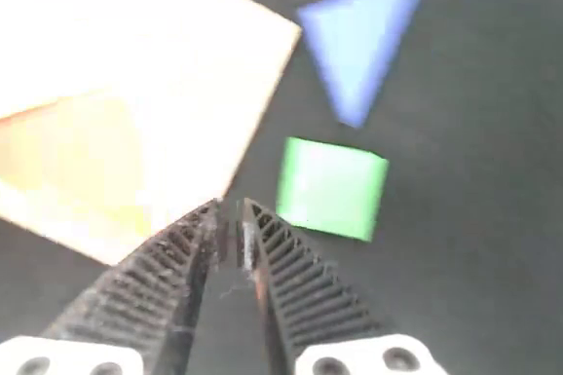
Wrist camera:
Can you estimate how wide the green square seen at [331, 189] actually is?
4.6 cm

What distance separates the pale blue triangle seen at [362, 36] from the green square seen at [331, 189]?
6.3 cm

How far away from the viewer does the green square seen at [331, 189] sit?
18.4 cm

